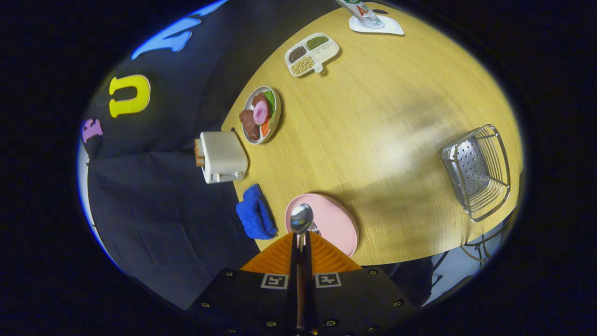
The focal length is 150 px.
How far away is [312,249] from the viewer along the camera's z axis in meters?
0.106

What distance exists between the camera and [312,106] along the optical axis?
0.315 meters

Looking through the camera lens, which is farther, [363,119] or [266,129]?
[266,129]

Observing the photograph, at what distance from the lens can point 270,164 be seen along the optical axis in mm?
445

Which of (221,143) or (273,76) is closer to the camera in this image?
(273,76)

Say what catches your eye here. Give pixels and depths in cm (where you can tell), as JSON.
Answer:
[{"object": "wooden worktop", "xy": [373, 130], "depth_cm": 23.4}, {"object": "crumpled blue cloth", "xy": [254, 214], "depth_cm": 43.3}, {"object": "white toaster", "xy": [223, 156], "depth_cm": 46.6}, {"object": "wire cutlery holder", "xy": [480, 170]}, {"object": "spoon", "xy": [301, 220]}, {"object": "pink plate", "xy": [333, 220], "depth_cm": 30.5}]

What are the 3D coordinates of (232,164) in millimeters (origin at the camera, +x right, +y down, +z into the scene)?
(-237, -36, 482)

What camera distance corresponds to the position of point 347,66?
23.6cm

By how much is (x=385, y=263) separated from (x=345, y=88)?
16.54 inches

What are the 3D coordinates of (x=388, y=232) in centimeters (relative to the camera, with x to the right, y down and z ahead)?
(15.9, 12.3, 23.1)

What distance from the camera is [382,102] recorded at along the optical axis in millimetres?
212

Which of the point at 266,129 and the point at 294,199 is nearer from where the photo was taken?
the point at 294,199

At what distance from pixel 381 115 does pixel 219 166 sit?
474 mm

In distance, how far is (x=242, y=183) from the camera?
0.596 metres

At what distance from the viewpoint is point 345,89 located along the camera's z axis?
25.4cm

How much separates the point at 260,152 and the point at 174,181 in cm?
75.8

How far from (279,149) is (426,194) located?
0.366 m

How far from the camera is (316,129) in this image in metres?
0.318
